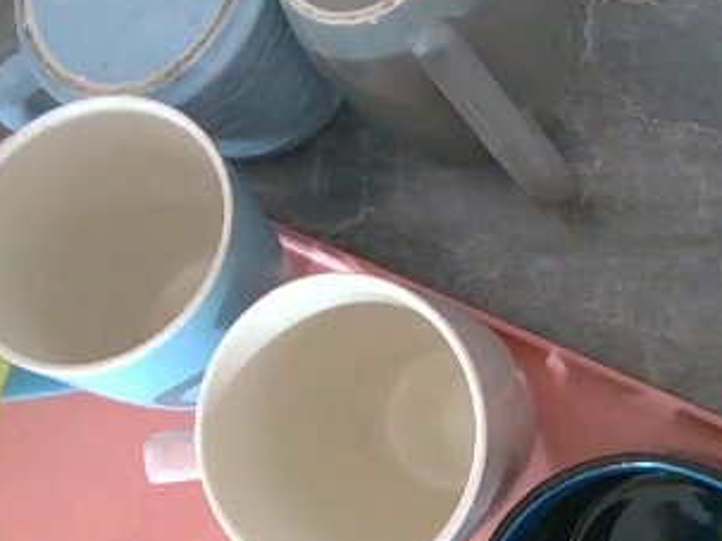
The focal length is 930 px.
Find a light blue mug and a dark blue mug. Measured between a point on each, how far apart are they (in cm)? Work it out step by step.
Light blue mug: pixel (113, 249), depth ≈ 29.7 cm
Dark blue mug: pixel (627, 537), depth ≈ 29.6 cm
Offset in the image plane ≈ 18.8 cm
Depth offset = 29.7 − 29.6 = 0.1 cm
Distance = √(offset in the image plane² + depth offset²) = √(18.8² + 0.1²) = 18.8 cm
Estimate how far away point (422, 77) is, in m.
0.266
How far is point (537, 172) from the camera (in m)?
0.279
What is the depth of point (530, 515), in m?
0.233
